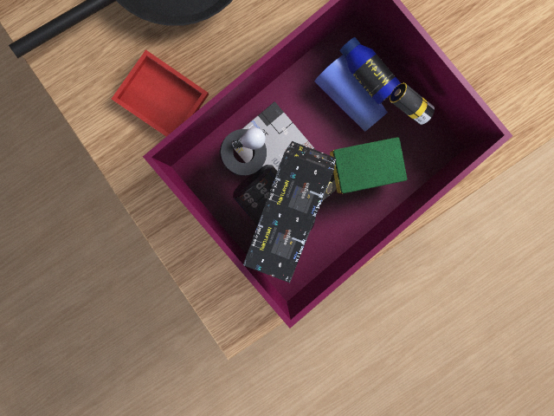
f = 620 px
Input: How far does the cup at pixel [350, 94] lie from the point of view of this shot?
Output: About 94.3 cm.
Input: Find the distance between the spot at [373, 274] and the camera.
Output: Roughly 170.8 cm from the viewpoint.
Input: Estimate the camera's range to the sponge at pixel [369, 165].
Output: 92.3 cm.
Input: Estimate how far from the lens the tray at pixel [159, 94] is.
Output: About 99.8 cm.
Input: For this image, determine the depth of the box at pixel [290, 211].
Output: Its depth is about 78.7 cm.
